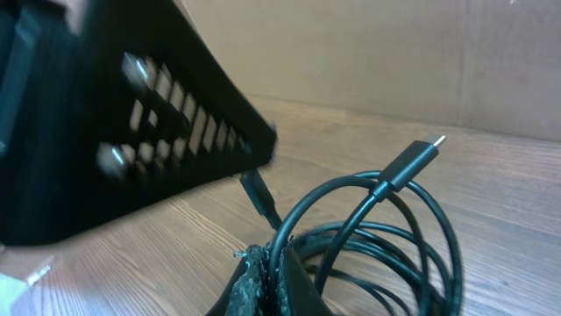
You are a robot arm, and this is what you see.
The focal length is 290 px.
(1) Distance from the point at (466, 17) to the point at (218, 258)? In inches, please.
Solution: I get 21.7 inches.
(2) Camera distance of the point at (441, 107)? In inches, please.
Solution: The depth is 20.1 inches.
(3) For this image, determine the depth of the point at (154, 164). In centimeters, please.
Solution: Maybe 7.7 centimeters.
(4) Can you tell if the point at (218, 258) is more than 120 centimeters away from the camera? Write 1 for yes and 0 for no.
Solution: 0
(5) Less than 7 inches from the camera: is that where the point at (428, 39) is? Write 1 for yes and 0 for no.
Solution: 0
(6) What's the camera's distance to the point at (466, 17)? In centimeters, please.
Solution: Roughly 38.2 centimeters.
